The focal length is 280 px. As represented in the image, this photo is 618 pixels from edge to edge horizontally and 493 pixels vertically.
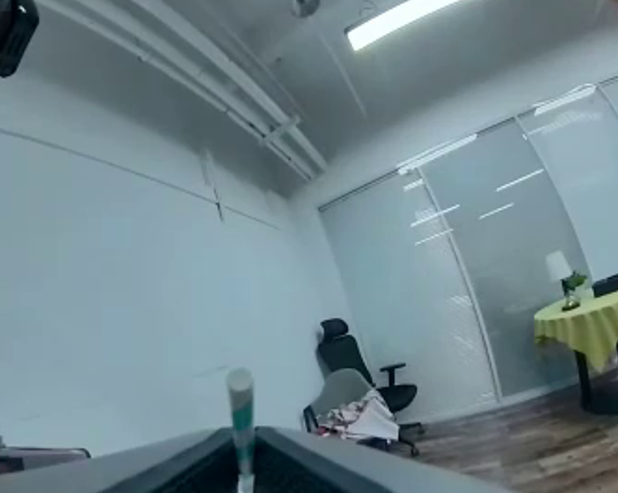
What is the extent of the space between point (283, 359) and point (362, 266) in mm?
1252

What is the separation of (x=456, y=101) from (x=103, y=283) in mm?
3136

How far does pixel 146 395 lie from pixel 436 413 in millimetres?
2380

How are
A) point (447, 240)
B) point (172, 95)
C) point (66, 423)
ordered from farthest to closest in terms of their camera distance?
point (447, 240) → point (172, 95) → point (66, 423)

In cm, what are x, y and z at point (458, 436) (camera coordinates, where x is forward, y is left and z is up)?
(177.7, -119.3, -136.9)

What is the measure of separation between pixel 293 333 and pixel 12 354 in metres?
1.730

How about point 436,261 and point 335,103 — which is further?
point 335,103

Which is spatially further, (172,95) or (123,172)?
(172,95)

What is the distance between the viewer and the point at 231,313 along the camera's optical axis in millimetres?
1496

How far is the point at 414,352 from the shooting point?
236.0cm

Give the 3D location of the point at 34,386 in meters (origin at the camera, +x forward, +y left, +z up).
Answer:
(0.514, 0.791, -0.397)

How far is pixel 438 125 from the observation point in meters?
2.563

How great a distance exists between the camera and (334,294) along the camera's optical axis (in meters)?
2.684

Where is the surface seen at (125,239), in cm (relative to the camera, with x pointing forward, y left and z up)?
(105.0, 78.3, 4.9)

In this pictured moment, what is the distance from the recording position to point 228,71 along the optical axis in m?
1.519

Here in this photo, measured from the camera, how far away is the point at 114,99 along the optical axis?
1300 millimetres

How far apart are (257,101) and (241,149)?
29.31 inches

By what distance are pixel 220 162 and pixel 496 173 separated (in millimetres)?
2299

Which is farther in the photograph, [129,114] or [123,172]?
[129,114]

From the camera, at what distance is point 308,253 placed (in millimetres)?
2850

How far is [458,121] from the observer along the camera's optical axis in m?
2.488

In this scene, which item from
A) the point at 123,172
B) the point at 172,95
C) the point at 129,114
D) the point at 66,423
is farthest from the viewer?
the point at 172,95

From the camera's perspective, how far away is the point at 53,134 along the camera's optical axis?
87.6cm
